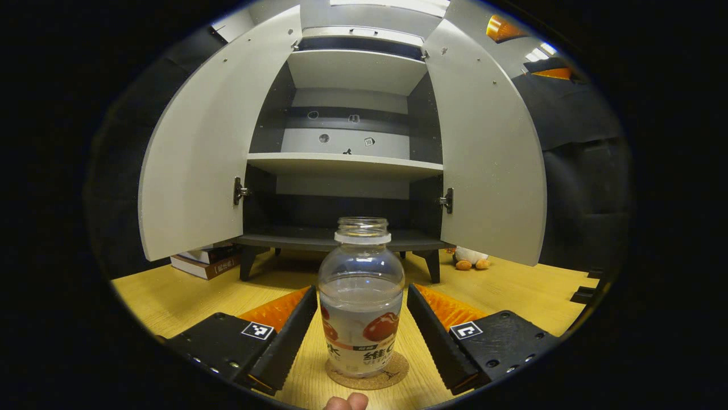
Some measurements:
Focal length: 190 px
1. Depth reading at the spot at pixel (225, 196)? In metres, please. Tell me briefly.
0.251 m.
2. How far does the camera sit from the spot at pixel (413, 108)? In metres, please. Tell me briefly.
Approximately 0.574 m.
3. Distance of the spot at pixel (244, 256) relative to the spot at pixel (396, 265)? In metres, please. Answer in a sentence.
They're about 0.371 m apart.
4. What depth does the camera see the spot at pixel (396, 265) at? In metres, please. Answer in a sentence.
It's about 0.125 m away.
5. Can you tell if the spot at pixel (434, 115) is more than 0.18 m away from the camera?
Yes
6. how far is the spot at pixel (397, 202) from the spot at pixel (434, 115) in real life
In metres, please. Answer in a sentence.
That's roughly 0.352 m.
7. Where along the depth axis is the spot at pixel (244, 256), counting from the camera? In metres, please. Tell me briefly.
Somewhere near 0.332 m.
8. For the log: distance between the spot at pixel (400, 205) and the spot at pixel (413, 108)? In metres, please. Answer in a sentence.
I get 0.419 m.
